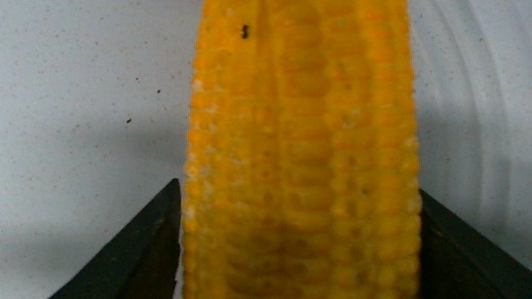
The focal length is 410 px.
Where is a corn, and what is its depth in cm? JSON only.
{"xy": [303, 202], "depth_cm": 6.8}
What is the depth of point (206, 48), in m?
0.077
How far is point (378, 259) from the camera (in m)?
0.069
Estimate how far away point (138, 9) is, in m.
0.112
